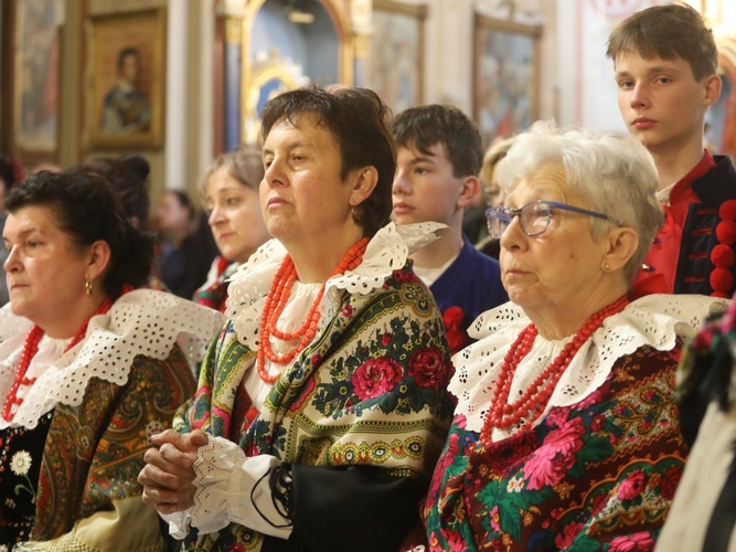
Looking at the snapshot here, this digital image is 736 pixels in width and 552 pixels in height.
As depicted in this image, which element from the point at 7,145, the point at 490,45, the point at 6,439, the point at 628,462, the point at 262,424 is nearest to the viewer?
the point at 628,462

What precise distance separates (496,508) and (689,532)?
2.54 ft

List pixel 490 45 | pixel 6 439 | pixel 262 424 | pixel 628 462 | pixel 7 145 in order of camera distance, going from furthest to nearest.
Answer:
pixel 490 45 → pixel 7 145 → pixel 6 439 → pixel 262 424 → pixel 628 462

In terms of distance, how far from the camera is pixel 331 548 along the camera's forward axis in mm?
2600

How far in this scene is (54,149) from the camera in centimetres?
1082

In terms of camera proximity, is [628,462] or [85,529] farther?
[85,529]

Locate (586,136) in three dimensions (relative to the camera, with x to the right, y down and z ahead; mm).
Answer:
(509, -325, 2553)

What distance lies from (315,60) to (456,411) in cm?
1005

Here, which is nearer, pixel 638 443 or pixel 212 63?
pixel 638 443

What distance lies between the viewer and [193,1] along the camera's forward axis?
35.0 feet

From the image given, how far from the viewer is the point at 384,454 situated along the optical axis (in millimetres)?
2605

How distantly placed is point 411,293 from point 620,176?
2.04 feet

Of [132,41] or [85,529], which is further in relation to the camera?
[132,41]

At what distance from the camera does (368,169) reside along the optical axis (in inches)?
114

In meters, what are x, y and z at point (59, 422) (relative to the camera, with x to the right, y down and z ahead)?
(-0.89, 0.42, 3.16)

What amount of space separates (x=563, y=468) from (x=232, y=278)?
123 cm

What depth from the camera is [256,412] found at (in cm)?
286

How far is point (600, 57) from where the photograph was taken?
597 inches

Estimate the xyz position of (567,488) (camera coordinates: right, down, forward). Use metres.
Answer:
(0.41, 0.43, 2.22)

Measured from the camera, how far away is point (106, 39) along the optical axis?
35.1ft

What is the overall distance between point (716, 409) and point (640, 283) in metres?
1.00

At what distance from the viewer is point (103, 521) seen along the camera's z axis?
302 centimetres

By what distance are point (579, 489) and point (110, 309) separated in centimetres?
175
